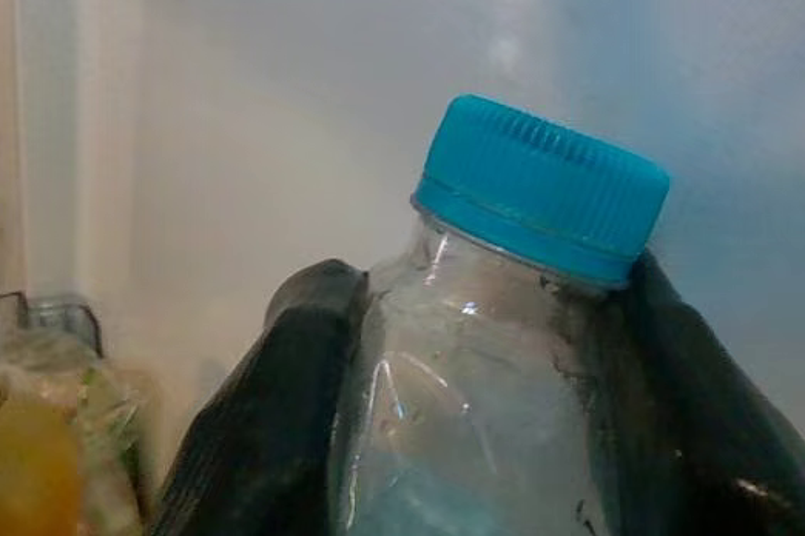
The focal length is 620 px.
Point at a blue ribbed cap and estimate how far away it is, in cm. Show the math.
Location: (551, 194)
Edges: (431, 149), (650, 233)
Size in pixels = sqrt((650 - 431)^2 + (233 - 149)^2) = 235 px
Real size ≈ 3.0 cm
Distance = focal length * real size / size in pixels = 620 * 3.0 / 235 = 7.9 cm
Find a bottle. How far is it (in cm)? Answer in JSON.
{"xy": [472, 515], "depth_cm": 7.5}
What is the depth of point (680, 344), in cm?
7.1
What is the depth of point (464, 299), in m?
0.081
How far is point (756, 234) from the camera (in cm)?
9.3
